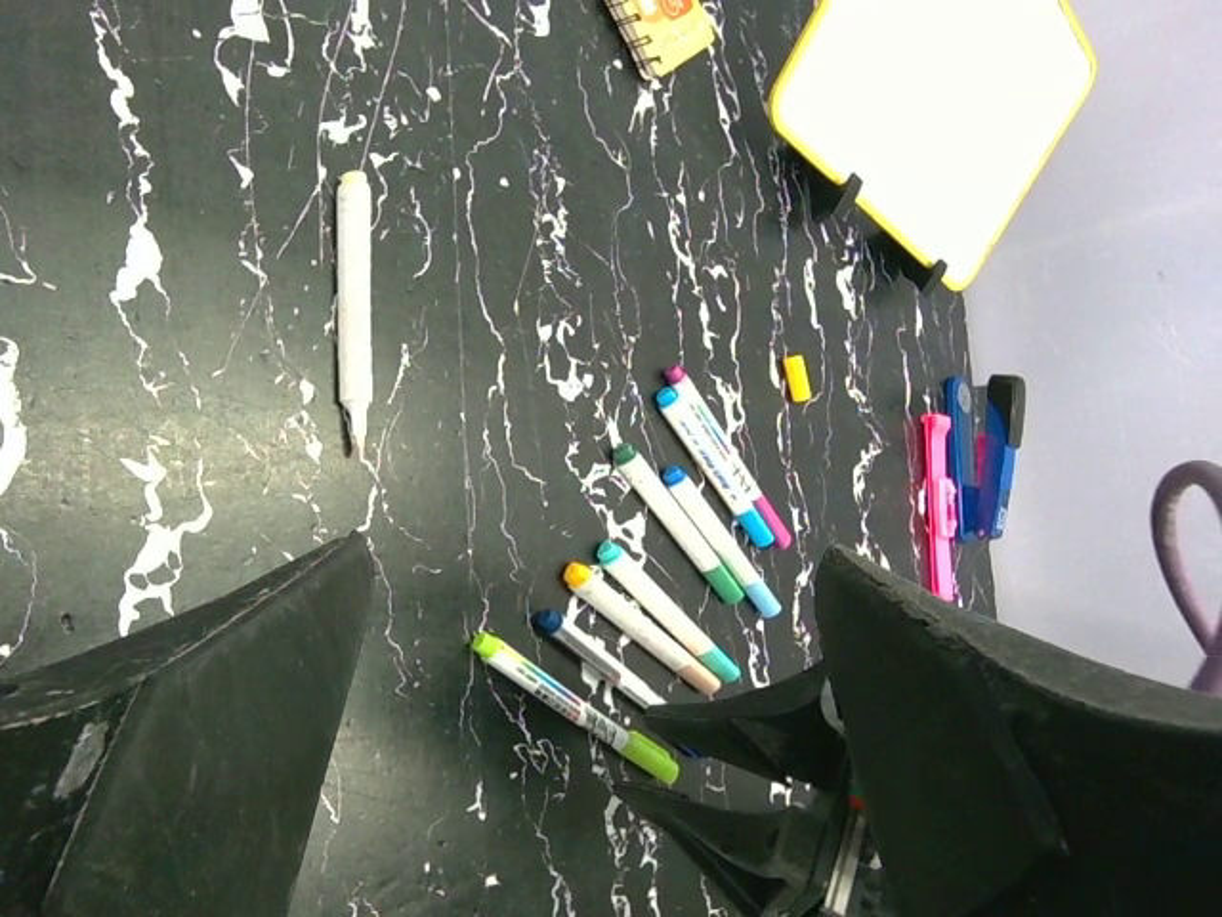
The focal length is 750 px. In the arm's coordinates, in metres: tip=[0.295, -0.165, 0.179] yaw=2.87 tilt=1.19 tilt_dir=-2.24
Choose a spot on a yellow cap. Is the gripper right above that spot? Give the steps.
Yellow cap: pixel (579, 574)
Where the gripper would land: (271, 566)
Gap right in the image ≈ 0.139 m
Gap up in the image ≈ -0.001 m
Image right, in the arm's axes = (cos(yaw), sin(yaw)) = (cos(2.87), sin(2.87)) = (-0.963, 0.268)
Image up, in the arm's axes = (-sin(yaw), cos(yaw)) = (-0.268, -0.963)
Move = gap right × image right + gap up × image up = 0.139 × (-0.963, 0.268) + (-0.001) × (-0.268, -0.963) = (-0.134, 0.038) m
Goal = tip + move = (0.295, -0.165) + (-0.134, 0.038) = (0.161, -0.127) m
Distance to move = √((-0.134)² + 0.038²) = 0.139 m
Lined up (within 0.02 m)? 0.139 ≥ 0.02, so no
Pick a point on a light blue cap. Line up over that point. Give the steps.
Light blue cap: pixel (760, 597)
Where the gripper would land: (271, 566)
Gap right in the image ≈ 0.285 m
Gap up in the image ≈ -0.013 m
Image right, in the arm's axes = (cos(yaw), sin(yaw)) = (cos(2.87), sin(2.87)) = (-0.963, 0.268)
Image up, in the arm's axes = (-sin(yaw), cos(yaw)) = (-0.268, -0.963)
Move = gap right × image right + gap up × image up = 0.285 × (-0.963, 0.268) + (-0.013) × (-0.268, -0.963) = (-0.271, 0.089) m
Goal = tip + move = (0.295, -0.165) + (-0.271, 0.089) = (0.024, -0.076) m
Distance to move = √((-0.271)² + 0.089²) = 0.285 m
Lined up before moving (within 0.02 m)? 0.285 ≥ 0.02, so no
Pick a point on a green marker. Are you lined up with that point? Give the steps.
Green marker: pixel (489, 648)
Where the gripper would land: (271, 566)
Gap right in the image ≈ 0.089 m
Gap up in the image ≈ -0.033 m
Image right, in the arm's axes = (cos(yaw), sin(yaw)) = (cos(2.87), sin(2.87)) = (-0.963, 0.268)
Image up, in the arm's axes = (-sin(yaw), cos(yaw)) = (-0.268, -0.963)
Move = gap right × image right + gap up × image up = 0.089 × (-0.963, 0.268) + (-0.033) × (-0.268, -0.963) = (-0.077, 0.056) m
Goal = tip + move = (0.295, -0.165) + (-0.077, 0.056) = (0.218, -0.109) m
Distance to move = √((-0.077)² + 0.056²) = 0.095 m
Lined up (within 0.02 m)? 0.095 ≥ 0.02, so no
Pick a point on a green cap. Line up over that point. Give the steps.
Green cap: pixel (642, 749)
Where the gripper would land: (271, 566)
Gap right in the image ≈ 0.182 m
Gap up in the image ≈ -0.087 m
Image right, in the arm's axes = (cos(yaw), sin(yaw)) = (cos(2.87), sin(2.87)) = (-0.963, 0.268)
Image up, in the arm's axes = (-sin(yaw), cos(yaw)) = (-0.268, -0.963)
Move = gap right × image right + gap up × image up = 0.182 × (-0.963, 0.268) + (-0.087) × (-0.268, -0.963) = (-0.152, 0.133) m
Goal = tip + move = (0.295, -0.165) + (-0.152, 0.133) = (0.143, -0.032) m
Distance to move = √((-0.152)² + 0.133²) = 0.202 m
Lined up before moving (within 0.02 m)? 0.202 ≥ 0.02, so no
